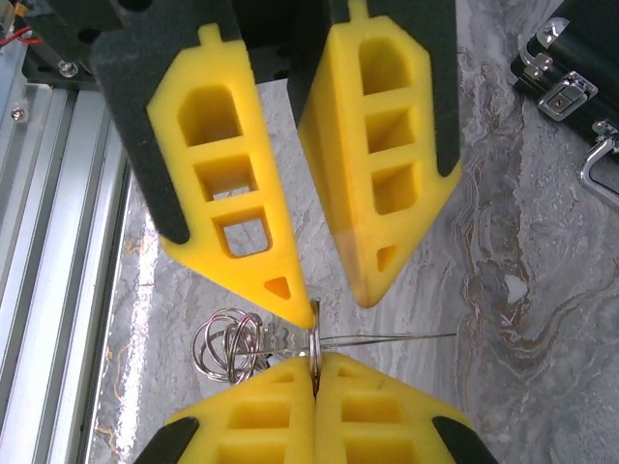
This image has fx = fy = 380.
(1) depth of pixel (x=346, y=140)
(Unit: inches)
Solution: 3.0 inches
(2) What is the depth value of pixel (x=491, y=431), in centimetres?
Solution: 25.3 centimetres
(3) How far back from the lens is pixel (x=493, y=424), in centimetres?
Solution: 25.4 centimetres
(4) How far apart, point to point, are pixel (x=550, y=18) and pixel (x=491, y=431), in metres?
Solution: 0.307 metres
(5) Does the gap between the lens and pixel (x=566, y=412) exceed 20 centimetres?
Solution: yep
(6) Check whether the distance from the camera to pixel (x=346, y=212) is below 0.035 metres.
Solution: nope
